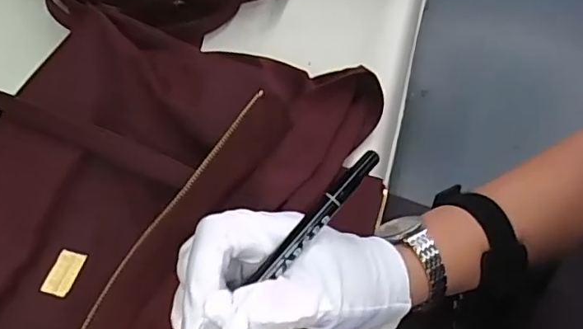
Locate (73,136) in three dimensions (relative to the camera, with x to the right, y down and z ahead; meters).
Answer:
(-0.138, -0.018, 0.354)

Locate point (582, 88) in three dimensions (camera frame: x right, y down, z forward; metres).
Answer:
(1.003, -0.261, 1.748)

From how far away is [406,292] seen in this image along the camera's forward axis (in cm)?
28.8

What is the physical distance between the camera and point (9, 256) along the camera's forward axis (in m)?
0.335

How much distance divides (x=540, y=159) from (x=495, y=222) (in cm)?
6.6

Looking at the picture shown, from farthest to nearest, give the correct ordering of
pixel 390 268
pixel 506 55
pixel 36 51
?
pixel 506 55 → pixel 36 51 → pixel 390 268

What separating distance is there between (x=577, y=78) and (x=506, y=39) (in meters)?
0.293

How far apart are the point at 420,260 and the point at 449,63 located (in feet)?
4.983

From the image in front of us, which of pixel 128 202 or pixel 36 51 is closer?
pixel 128 202

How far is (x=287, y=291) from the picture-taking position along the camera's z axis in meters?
0.237

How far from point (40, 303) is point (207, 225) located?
15.2 centimetres

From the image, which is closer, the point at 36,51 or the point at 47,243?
the point at 47,243

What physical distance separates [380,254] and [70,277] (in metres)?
0.195

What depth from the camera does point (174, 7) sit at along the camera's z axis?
1.520 ft

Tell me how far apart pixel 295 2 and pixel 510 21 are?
1.375 m

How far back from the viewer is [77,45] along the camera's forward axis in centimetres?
36.2

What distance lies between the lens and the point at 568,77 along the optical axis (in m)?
1.725

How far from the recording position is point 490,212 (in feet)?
1.100

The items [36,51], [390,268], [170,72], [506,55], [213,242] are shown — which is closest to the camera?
[213,242]

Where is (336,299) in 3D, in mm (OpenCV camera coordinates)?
(21, 62, 240)

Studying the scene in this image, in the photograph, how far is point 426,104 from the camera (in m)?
1.752

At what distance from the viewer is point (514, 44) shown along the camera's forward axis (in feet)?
5.649

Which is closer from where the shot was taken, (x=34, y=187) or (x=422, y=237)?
(x=422, y=237)
